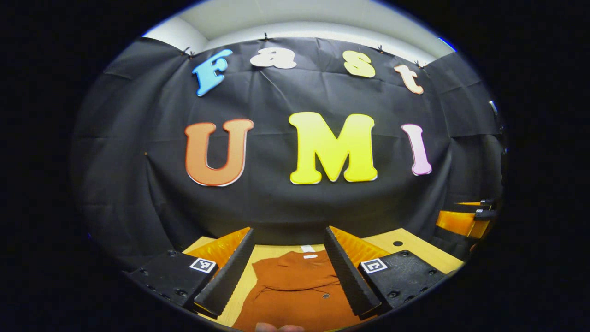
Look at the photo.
So how far away from us is the point at column 269, row 215 in this picture? Measure in cm. Return JSON.
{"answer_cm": 50.3}
Say the depth of the point at column 193, row 131. Measure in cm. Return JSON.
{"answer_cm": 49.4}
Need depth of the point at column 354, row 204 from the camera. Measure in cm. Return JSON.
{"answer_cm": 50.8}
Give me the range from the camera to the point at column 388, row 97. Measure in cm. Return JSON.
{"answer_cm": 50.7}
Where along the depth axis is the point at column 188, row 208, counting from the camera? Measure in cm. Return JSON.
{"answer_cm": 50.4}
